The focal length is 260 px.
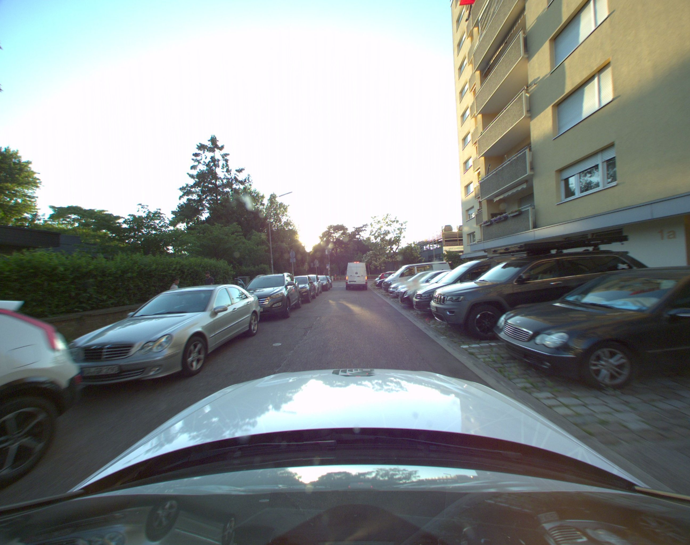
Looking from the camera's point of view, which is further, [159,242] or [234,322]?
[159,242]

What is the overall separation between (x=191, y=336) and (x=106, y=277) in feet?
21.9

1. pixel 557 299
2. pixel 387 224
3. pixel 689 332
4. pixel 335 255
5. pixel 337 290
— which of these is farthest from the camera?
pixel 335 255

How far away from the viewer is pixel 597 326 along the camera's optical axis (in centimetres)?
332

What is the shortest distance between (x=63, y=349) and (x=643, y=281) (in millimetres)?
7916

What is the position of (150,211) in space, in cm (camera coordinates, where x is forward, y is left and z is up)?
(1340, 1037, 305)

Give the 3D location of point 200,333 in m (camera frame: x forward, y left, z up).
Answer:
(4.48, 2.59, -1.07)

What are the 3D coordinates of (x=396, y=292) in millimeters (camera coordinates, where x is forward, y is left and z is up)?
(13768, -2495, -1137)

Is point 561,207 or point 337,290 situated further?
point 337,290

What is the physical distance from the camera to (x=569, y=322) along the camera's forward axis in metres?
3.55

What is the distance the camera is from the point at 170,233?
1573 centimetres

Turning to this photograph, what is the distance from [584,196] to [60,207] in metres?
62.0

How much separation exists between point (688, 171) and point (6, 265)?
55.8 feet

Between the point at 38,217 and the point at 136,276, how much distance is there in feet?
164

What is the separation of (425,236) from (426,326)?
190ft

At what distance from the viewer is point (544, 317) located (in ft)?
12.6

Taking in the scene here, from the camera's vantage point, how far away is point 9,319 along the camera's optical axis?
222 cm

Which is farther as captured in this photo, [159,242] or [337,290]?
[337,290]

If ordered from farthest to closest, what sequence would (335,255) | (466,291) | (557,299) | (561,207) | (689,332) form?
(335,255)
(561,207)
(466,291)
(557,299)
(689,332)

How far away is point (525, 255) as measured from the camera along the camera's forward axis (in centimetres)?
663

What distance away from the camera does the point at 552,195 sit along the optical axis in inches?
439

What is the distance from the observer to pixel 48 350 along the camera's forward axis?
7.80 ft

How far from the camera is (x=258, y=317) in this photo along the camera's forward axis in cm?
728
